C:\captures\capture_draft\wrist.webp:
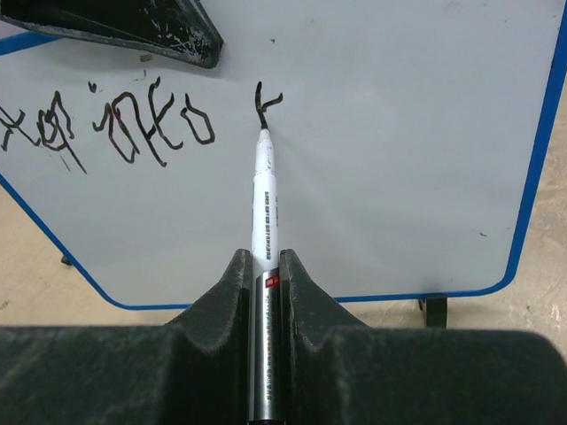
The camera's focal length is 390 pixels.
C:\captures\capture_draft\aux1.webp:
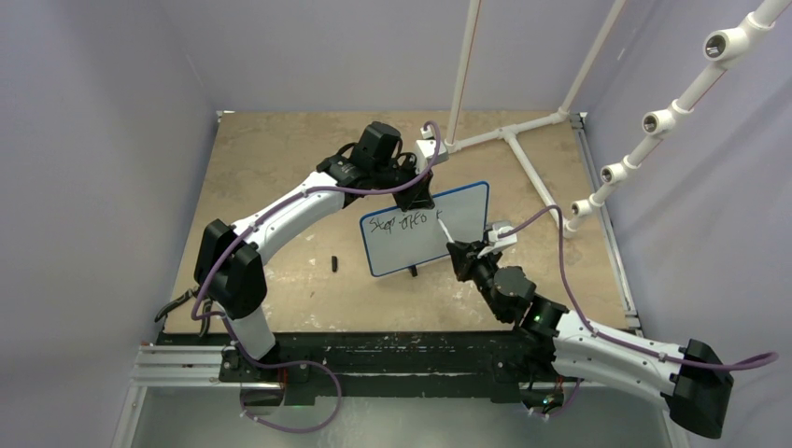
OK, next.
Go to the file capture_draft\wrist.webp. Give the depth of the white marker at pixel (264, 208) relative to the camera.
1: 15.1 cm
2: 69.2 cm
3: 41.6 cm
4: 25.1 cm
1: 15.1 cm
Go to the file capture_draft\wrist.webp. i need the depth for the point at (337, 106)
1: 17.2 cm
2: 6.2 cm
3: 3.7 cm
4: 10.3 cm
1: 17.2 cm
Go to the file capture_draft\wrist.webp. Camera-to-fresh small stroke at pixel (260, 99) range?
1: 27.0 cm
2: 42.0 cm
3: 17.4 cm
3: 17.4 cm
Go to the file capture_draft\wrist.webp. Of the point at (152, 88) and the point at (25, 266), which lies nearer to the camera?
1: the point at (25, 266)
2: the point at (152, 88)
2: the point at (152, 88)
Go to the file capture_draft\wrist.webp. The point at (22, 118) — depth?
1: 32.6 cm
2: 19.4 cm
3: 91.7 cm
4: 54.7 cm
2: 19.4 cm
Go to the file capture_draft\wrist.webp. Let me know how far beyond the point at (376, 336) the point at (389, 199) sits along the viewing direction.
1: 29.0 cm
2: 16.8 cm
2: 16.8 cm
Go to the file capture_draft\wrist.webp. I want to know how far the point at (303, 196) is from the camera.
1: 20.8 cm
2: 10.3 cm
1: 20.8 cm
